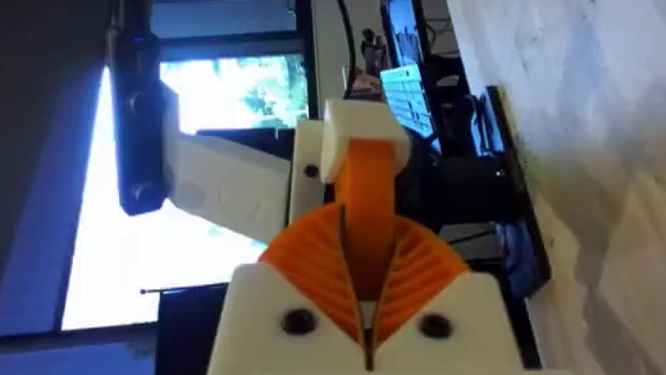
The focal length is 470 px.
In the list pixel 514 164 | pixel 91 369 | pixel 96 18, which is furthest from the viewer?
pixel 96 18

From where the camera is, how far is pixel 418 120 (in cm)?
82.3

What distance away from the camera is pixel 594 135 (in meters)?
0.28

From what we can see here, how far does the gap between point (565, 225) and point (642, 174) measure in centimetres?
9.7

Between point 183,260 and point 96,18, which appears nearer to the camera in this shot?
point 183,260

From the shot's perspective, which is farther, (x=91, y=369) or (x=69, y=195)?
(x=69, y=195)

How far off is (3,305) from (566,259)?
2.90 m

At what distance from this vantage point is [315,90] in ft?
10.11

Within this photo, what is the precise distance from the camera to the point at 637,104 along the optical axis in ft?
0.80

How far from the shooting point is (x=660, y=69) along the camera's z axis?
22.3cm

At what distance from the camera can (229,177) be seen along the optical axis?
30.6 centimetres

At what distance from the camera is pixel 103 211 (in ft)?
8.90

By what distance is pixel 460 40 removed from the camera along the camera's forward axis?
570 mm

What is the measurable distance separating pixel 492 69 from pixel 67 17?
332.1 cm

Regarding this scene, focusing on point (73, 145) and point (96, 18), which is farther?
point (96, 18)

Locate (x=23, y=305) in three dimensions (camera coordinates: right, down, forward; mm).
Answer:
(-1586, 608, 2488)

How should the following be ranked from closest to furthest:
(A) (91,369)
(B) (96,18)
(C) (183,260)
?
(A) (91,369)
(C) (183,260)
(B) (96,18)

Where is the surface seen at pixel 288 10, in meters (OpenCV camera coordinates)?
(-0.309, -1.250, 3.353)

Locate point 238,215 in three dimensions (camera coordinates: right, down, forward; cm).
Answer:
(-6.0, 1.8, 30.5)

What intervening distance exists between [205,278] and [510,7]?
8.113ft

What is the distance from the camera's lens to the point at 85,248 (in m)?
2.64

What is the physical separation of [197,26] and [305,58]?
794 millimetres

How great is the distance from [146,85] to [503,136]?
0.30 meters
